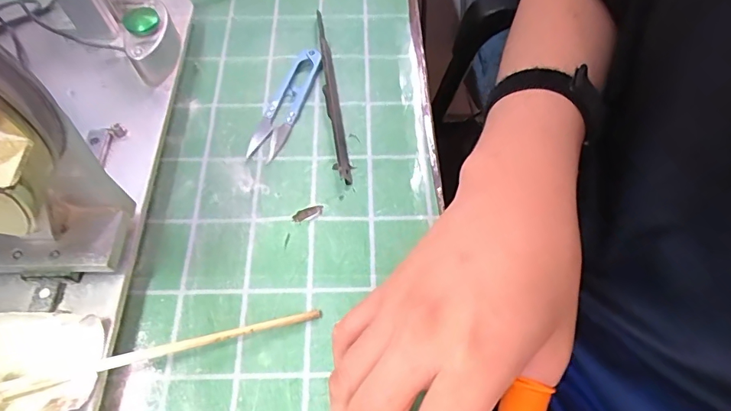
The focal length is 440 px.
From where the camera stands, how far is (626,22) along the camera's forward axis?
10.09 inches

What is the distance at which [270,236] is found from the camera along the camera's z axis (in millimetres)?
283

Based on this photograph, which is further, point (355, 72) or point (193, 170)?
point (355, 72)

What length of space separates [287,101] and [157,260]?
0.473 feet

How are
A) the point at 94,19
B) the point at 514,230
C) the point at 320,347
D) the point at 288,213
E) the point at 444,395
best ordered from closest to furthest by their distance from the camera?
the point at 444,395, the point at 514,230, the point at 320,347, the point at 288,213, the point at 94,19

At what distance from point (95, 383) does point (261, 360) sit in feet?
0.267

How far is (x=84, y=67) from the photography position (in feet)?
1.109

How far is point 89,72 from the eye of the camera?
0.336 m

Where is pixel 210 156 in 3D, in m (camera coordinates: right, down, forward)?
(-0.109, -0.034, 0.313)

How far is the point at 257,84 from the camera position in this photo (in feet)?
1.143

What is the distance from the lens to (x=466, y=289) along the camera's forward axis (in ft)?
0.610

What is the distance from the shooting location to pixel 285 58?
351mm

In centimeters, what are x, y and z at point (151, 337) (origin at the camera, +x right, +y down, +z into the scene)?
(-12.4, 7.6, 25.6)

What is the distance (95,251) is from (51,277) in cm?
3.1

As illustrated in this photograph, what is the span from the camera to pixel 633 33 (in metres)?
0.248

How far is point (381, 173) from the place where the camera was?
30.4 cm

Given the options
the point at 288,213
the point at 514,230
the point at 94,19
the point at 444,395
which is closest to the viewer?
the point at 444,395

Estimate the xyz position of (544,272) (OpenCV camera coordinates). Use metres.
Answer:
(0.077, 0.029, 0.190)

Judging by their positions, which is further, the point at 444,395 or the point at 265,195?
the point at 265,195

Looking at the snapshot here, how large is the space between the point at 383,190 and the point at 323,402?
13.5cm

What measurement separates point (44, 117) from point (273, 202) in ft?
0.473

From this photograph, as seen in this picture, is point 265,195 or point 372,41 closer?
point 265,195

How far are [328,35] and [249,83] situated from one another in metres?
0.077
